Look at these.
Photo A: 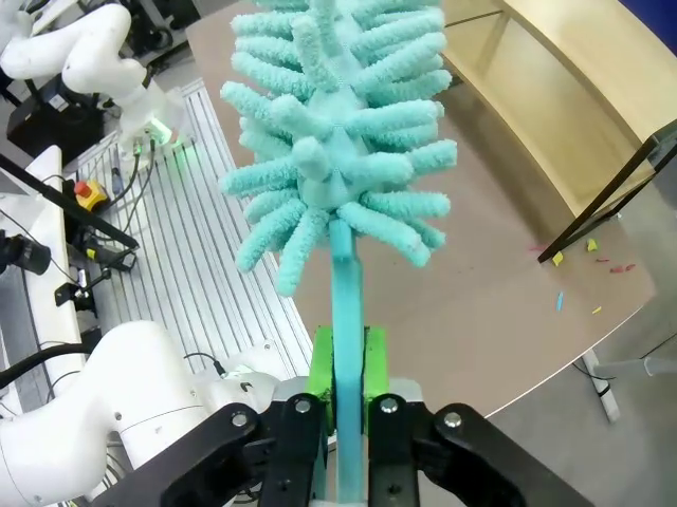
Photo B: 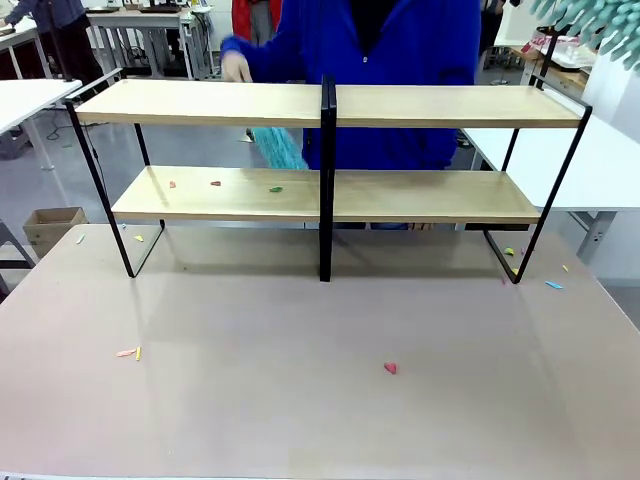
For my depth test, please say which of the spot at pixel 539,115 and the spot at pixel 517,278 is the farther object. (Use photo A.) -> the spot at pixel 517,278
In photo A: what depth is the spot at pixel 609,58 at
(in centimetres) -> The spot at pixel 609,58 sits about 29.4 centimeters away.
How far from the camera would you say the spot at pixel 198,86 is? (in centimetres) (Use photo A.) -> 100.7 centimeters, roughly.
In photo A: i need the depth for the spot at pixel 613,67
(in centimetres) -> I'd estimate 29.0 centimeters.
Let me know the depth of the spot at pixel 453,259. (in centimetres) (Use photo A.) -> The spot at pixel 453,259 sits about 60.7 centimeters away.
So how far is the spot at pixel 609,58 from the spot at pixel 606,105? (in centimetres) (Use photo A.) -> Roughly 7.0 centimeters.
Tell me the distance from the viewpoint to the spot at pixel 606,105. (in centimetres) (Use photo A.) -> 28.8 centimeters.
